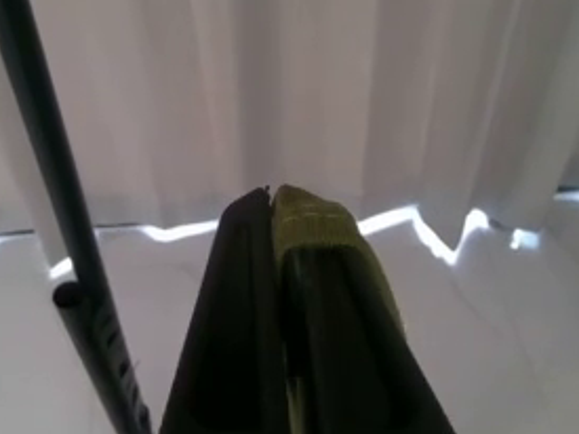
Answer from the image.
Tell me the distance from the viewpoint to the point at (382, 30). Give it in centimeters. About 111.9 cm.
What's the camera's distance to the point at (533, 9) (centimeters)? About 111.3 cm.
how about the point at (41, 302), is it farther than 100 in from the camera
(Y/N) N.
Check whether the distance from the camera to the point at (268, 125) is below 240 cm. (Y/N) Y.
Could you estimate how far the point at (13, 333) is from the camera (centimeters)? About 129.1 cm.
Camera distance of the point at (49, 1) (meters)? About 1.031 m.
